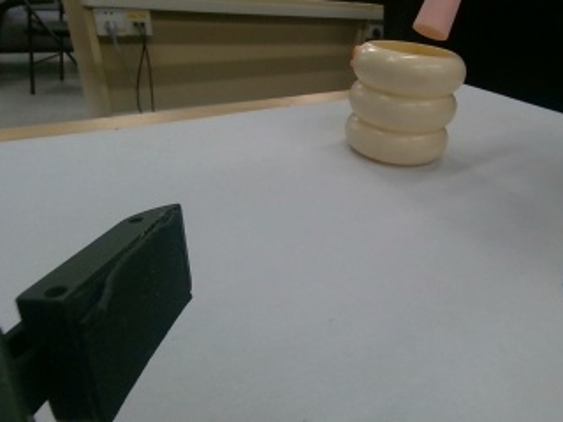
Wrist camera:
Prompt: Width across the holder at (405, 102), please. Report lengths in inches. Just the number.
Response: 3.8

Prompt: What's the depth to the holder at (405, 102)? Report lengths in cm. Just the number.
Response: 32.7

